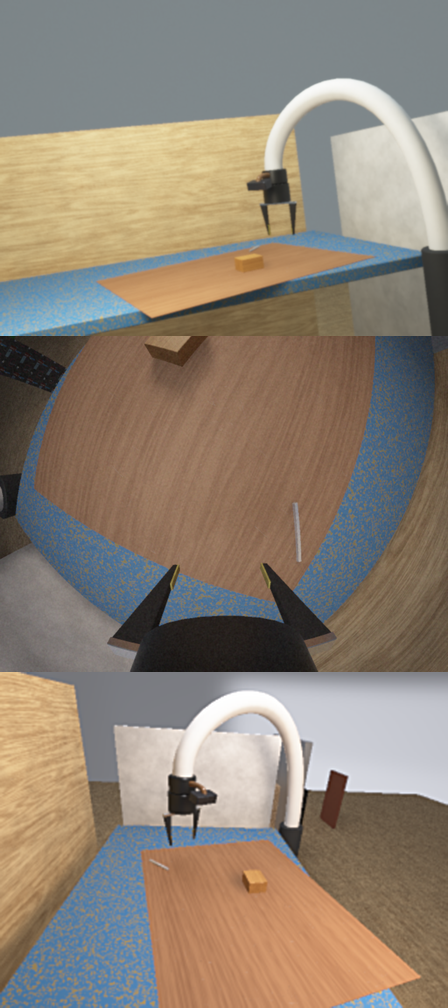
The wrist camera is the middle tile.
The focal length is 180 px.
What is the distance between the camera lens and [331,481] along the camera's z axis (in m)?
0.185

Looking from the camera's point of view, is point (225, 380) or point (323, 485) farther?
point (323, 485)

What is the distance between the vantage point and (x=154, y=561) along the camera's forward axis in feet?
0.642

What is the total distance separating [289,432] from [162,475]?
14.3 centimetres

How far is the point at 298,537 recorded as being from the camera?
0.621ft

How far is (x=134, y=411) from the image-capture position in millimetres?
163

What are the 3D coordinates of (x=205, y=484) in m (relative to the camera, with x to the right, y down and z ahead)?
(-0.020, -0.020, 0.181)

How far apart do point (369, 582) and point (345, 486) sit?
0.257m

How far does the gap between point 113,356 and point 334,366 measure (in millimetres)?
293

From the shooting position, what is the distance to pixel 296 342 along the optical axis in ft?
0.491

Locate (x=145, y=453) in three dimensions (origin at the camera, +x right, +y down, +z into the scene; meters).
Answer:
(-0.084, -0.054, 0.173)

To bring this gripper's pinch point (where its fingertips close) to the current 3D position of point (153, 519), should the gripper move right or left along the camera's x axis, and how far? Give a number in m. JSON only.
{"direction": "left", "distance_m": 0.074}

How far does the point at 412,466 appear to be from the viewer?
0.185 metres

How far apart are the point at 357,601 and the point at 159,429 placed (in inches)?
18.02

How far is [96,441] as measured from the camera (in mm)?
166

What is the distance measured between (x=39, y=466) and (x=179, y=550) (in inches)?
10.24

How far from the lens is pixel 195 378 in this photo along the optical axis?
159mm

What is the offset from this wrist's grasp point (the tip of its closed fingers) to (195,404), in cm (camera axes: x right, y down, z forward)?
(-2.6, -16.1, 1.0)

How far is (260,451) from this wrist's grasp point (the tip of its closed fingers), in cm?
12.1

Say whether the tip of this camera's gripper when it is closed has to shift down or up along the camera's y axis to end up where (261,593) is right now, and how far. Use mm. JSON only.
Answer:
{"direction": "down", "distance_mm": 59}

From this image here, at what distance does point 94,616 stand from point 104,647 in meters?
0.076

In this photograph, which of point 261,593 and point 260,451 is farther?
point 261,593

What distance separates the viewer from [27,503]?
0.574 feet

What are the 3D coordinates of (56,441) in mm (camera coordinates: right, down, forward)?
(-234, -88, 161)
